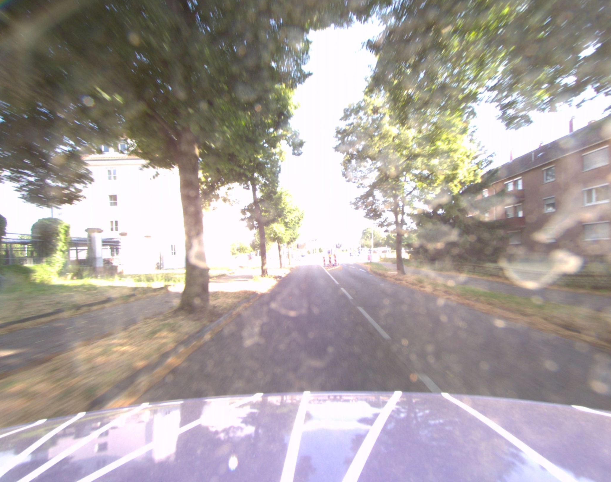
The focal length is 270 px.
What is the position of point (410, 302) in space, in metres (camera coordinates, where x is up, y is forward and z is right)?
(-2.09, 8.90, 3.55)

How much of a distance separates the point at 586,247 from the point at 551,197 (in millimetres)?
5571

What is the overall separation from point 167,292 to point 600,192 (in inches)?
1323

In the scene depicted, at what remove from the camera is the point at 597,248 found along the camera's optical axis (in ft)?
66.9

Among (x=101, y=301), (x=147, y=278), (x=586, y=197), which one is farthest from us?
(x=586, y=197)

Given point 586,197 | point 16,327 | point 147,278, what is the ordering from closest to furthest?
point 16,327
point 147,278
point 586,197

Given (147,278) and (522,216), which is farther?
(522,216)

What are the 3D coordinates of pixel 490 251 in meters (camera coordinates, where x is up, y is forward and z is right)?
(-0.96, 24.15, 16.74)

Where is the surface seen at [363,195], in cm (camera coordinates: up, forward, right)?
(281, 1719, 372)

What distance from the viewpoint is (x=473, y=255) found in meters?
29.1

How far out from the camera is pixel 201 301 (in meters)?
6.55

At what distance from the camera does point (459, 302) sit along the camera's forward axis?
845 cm

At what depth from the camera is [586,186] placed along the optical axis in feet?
70.2

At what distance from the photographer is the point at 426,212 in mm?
29658

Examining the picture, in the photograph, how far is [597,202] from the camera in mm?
22945

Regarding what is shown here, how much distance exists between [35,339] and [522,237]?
1409 inches

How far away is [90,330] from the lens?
587 centimetres

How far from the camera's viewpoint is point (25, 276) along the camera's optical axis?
565 inches

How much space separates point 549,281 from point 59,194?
1891 cm

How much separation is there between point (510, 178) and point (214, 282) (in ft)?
105

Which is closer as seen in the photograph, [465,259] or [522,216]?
[465,259]

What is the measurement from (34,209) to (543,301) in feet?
52.2
